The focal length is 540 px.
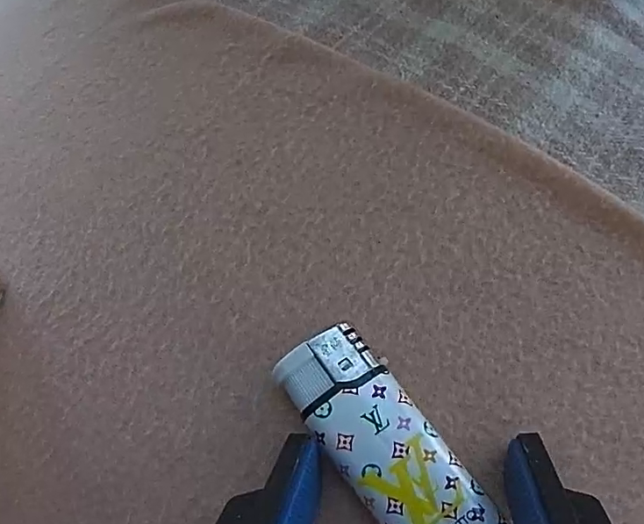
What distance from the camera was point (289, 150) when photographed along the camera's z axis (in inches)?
6.43

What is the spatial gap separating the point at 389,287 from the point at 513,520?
6.6 cm

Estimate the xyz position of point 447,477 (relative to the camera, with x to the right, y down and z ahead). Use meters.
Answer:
(0.026, 0.047, 0.109)

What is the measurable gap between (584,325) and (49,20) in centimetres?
26.8

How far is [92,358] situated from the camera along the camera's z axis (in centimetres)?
14.5

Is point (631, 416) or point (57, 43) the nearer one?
point (631, 416)

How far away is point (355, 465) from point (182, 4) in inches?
7.63

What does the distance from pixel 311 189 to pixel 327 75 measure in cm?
4.5

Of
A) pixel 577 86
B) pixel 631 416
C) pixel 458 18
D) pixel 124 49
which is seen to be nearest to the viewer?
pixel 631 416

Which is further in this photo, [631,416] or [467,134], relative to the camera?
[467,134]

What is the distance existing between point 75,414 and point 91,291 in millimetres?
37

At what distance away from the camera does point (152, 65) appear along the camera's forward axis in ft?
0.64

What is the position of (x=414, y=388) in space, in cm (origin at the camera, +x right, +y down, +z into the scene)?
(2.2, 3.0, 12.7)

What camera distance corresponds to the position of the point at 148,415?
5.30 inches

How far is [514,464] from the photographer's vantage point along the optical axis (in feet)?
0.34

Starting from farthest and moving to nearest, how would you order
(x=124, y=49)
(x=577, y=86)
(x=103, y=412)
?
(x=124, y=49) → (x=577, y=86) → (x=103, y=412)

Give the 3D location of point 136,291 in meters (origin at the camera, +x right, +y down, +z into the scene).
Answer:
(-0.054, 0.008, 0.151)

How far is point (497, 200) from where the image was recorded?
0.475ft

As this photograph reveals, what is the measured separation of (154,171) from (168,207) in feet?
0.05

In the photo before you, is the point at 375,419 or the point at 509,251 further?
the point at 509,251

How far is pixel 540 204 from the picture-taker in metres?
0.14

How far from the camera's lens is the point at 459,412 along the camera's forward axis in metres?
0.12

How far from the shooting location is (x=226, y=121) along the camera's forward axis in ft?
0.57
